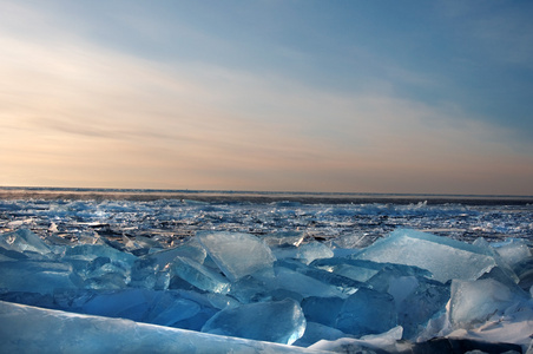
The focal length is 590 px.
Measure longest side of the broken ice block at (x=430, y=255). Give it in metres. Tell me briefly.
Maybe 1.00 metres.
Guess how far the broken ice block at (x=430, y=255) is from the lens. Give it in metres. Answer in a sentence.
I'd say 4.15 metres.
